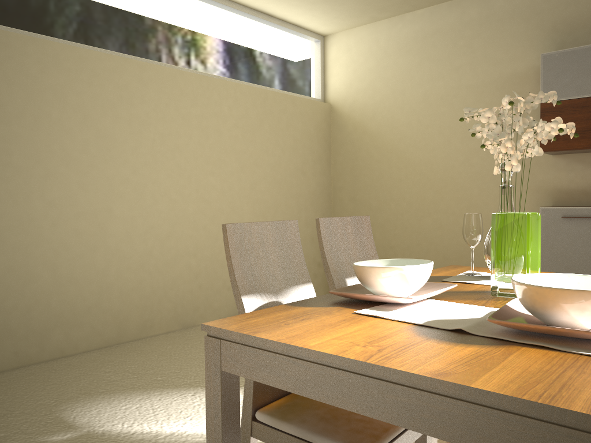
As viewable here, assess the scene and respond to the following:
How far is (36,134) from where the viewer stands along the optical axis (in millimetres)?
3446

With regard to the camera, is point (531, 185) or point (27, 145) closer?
point (27, 145)

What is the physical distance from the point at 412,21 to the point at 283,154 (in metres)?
1.87

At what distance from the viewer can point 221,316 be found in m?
4.71

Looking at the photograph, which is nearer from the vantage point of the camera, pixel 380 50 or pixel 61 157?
pixel 61 157

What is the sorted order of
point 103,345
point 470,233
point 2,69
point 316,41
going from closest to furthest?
point 470,233 < point 2,69 < point 103,345 < point 316,41

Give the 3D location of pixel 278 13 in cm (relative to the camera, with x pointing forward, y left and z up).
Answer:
(520, 17, 211)

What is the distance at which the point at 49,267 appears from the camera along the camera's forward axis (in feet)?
11.6

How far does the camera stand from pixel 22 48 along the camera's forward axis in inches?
133

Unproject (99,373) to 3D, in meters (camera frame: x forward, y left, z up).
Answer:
(3.27, 1.25, -0.97)

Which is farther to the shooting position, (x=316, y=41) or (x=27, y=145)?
(x=316, y=41)

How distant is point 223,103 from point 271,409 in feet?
11.9

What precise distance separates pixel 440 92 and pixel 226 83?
2080 mm

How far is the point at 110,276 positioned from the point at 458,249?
10.4 ft

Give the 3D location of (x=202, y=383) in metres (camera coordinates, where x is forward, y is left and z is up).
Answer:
(3.06, 0.55, -0.97)

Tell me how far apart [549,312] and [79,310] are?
339 centimetres

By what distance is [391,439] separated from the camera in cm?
135

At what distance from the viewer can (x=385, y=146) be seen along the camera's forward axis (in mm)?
5449

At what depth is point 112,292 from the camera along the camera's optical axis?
3.89 meters

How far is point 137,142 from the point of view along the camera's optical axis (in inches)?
158

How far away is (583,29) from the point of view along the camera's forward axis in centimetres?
419

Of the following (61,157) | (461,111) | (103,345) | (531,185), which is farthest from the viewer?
(461,111)

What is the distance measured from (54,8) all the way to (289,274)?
3072 millimetres
